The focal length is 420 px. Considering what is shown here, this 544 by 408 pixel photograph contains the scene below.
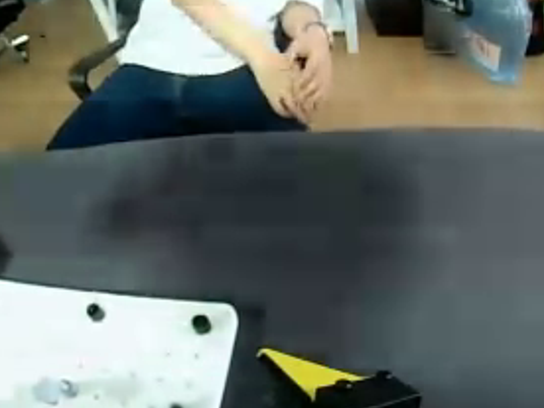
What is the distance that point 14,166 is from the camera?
422 mm

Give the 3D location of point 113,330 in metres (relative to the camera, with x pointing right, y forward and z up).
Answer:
(-0.108, 0.269, -0.090)

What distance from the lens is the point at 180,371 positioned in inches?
9.77

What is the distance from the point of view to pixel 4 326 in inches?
10.70

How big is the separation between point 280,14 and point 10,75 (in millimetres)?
2173

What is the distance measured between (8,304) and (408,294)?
31.1 cm

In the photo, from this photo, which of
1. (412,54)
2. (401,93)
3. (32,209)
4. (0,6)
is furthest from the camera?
(0,6)

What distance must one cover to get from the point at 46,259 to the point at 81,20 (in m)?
2.913

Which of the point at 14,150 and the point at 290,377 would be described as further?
the point at 14,150

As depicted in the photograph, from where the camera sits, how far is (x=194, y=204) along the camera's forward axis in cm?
35.1

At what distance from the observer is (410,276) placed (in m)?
0.288

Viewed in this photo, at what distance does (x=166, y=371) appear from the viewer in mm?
249

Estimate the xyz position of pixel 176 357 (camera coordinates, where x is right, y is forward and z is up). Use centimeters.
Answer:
(-5.8, 25.5, -10.0)

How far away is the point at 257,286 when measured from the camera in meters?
0.294

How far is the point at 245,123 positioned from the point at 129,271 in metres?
0.546

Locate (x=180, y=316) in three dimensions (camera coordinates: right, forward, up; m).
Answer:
(-0.060, 0.275, -0.077)

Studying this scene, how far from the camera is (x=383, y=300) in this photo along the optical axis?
0.278 metres

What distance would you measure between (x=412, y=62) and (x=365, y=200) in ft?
5.484

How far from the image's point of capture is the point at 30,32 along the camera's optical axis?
267.7cm

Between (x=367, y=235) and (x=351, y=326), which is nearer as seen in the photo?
(x=351, y=326)

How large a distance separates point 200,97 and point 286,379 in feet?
2.722

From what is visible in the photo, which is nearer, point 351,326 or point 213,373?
point 213,373

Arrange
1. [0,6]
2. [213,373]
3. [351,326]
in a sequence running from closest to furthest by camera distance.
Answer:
1. [213,373]
2. [351,326]
3. [0,6]
